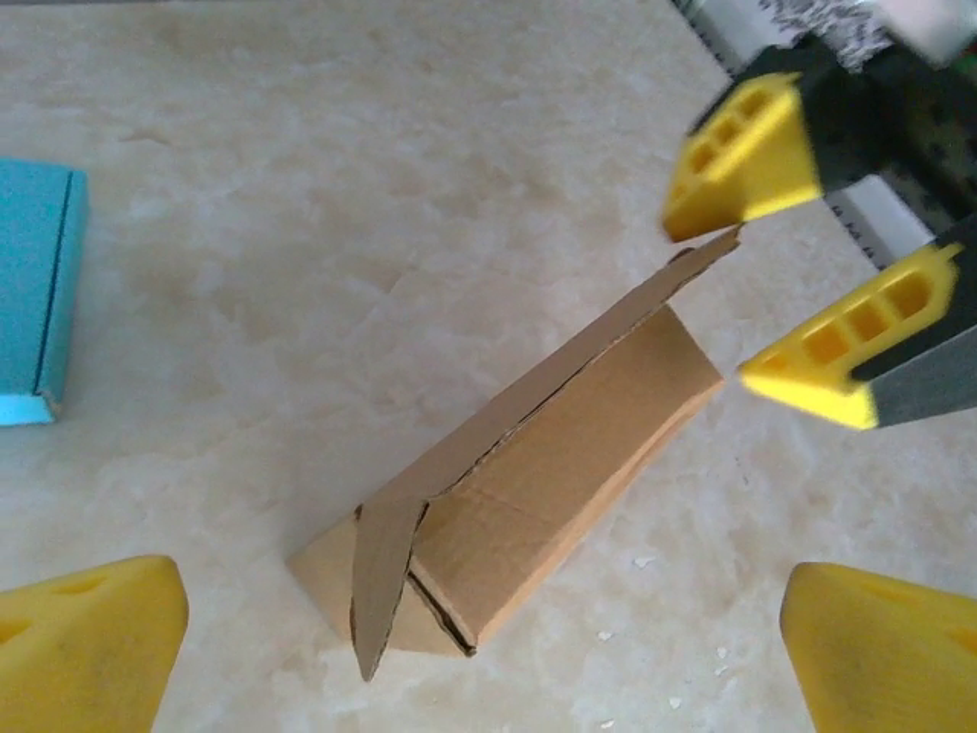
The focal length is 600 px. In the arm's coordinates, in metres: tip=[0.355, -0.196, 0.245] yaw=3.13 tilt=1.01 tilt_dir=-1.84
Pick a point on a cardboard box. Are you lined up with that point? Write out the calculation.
Cardboard box: at (435, 561)
Spot straight below the gripper: (296, 661)
Gap right in the picture: about 0.016 m
Gap up in the picture: about 0.019 m
Picture right, in the arm's axes = (cos(yaw), sin(yaw)) = (cos(3.13), sin(3.13)) = (-1.000, 0.012)
Picture up, in the arm's axes = (-sin(yaw), cos(yaw)) = (-0.012, -1.000)
Move = gap right * picture right + gap up * picture up = 0.016 * (-1.000, 0.012) + 0.019 * (-0.012, -1.000) = (-0.016, -0.019) m
Goal = tip + move = (0.355, -0.196) + (-0.016, -0.019) = (0.339, -0.215) m
Length of the move = sqrt((-0.016)^2 + (-0.019)^2) = 0.025 m
Lined up (within 0.02 m)? 0.025 >= 0.02, so no
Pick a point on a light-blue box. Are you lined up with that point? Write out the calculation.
Light-blue box: at (41, 194)
Spot straight below the gripper: (296, 661)
Gap right in the picture: about -0.159 m
Gap up in the picture: about 0.205 m
Picture right, in the arm's axes = (cos(yaw), sin(yaw)) = (cos(3.13), sin(3.13)) = (-1.000, 0.012)
Picture up, in the arm's axes = (-sin(yaw), cos(yaw)) = (-0.012, -1.000)
Move = gap right * picture right + gap up * picture up = -0.159 * (-1.000, 0.012) + 0.205 * (-0.012, -1.000) = (0.157, -0.207) m
Goal = tip + move = (0.355, -0.196) + (0.157, -0.207) = (0.512, -0.403) m
Length of the move = sqrt(0.157^2 + (-0.207)^2) = 0.260 m
Lined up (within 0.02 m)? 0.260 >= 0.02, so no
